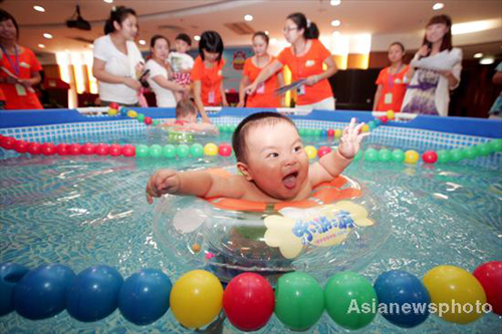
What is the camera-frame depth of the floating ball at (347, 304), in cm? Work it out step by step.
Edge pixels: (350, 271), (350, 329)
True span across the line of sight ≈ 19.7 cm
Span in the image = 329 - 271 = 58 px
Focal length ≈ 300 px
Depth = focal length · true span / span in the image = 300 · 19.7 / 58 = 101.9 cm
